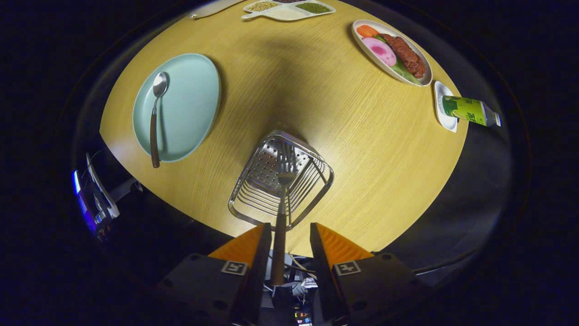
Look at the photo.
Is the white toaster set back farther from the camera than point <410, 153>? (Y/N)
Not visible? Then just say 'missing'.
missing
